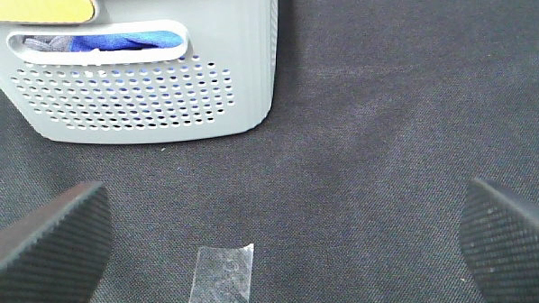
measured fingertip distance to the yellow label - 228 mm
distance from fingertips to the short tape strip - 253 mm
